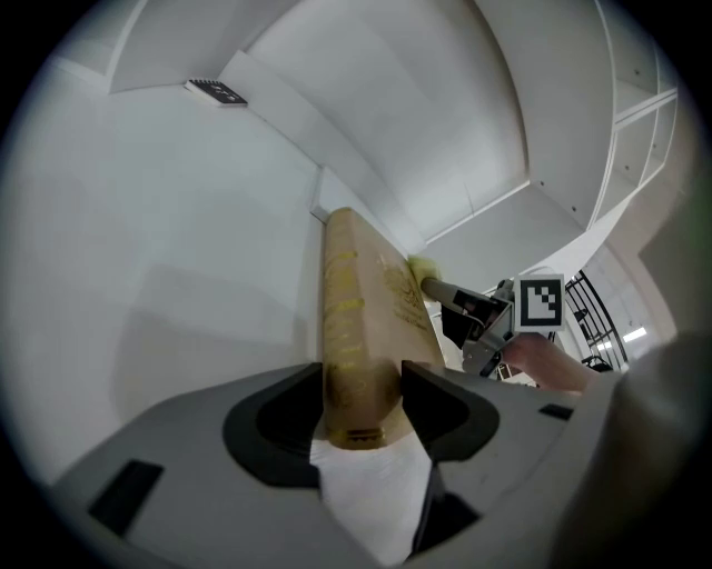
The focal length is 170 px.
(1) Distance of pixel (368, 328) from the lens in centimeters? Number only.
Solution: 11.0
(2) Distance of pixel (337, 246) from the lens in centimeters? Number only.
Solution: 15.8
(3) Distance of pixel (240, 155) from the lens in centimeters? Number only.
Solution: 13.6
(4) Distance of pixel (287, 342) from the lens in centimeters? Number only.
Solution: 10.0
